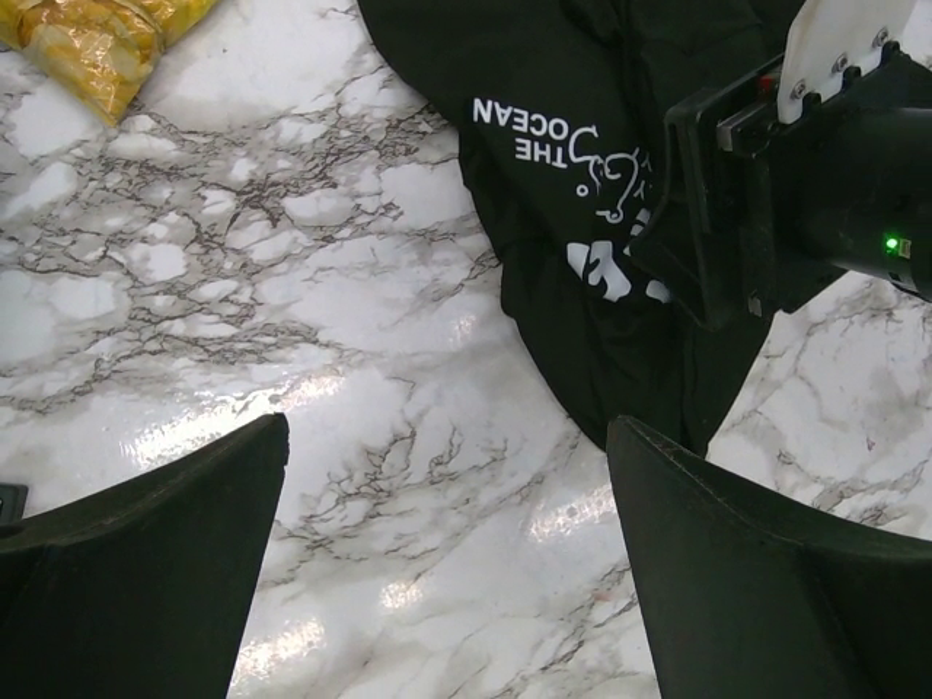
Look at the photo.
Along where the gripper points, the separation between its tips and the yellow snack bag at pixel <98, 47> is twenty-three centimetres.
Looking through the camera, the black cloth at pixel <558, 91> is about thirty-three centimetres away.
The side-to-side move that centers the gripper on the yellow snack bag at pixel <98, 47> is nineteen centimetres to the left.
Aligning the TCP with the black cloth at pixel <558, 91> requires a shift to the right.
